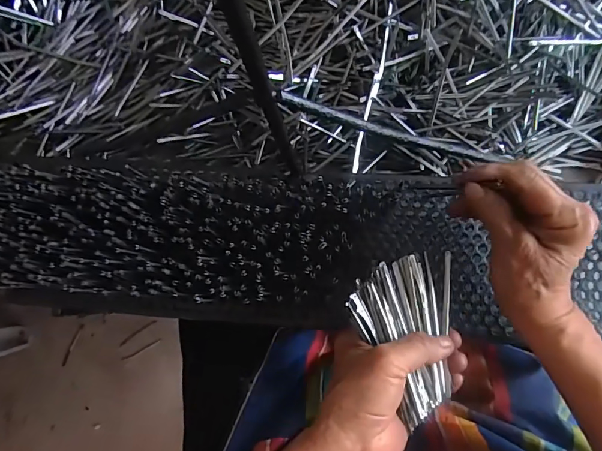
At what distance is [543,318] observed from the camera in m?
0.28

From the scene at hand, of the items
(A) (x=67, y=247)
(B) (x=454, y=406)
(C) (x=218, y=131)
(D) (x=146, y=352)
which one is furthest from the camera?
(D) (x=146, y=352)

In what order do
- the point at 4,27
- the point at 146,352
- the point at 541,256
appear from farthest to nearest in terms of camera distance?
the point at 146,352, the point at 4,27, the point at 541,256

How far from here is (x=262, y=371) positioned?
0.47 metres

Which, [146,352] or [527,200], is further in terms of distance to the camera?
[146,352]

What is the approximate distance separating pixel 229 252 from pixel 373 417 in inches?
6.59

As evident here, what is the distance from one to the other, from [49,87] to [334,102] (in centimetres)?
34.3

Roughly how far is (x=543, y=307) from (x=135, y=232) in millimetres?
322

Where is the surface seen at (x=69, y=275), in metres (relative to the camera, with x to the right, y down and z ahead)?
(-0.194, 0.042, 0.360)

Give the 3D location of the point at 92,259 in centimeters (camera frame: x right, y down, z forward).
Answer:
(-17.6, 2.9, 36.1)

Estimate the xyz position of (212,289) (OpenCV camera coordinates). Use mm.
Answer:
(-71, 52, 344)

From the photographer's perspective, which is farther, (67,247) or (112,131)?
(112,131)

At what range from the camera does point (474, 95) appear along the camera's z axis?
40.7 centimetres

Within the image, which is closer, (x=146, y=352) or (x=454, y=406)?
(x=454, y=406)

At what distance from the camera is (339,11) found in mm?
415

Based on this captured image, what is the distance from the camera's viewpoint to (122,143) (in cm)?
48.0

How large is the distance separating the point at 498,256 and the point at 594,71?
28.3 cm

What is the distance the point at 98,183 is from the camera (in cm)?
37.2

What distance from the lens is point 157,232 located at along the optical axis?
35.9 cm

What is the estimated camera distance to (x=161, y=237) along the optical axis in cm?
35.9

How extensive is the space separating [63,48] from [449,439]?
59.3 centimetres

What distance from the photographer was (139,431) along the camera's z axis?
971 mm

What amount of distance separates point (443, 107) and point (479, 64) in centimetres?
5.6
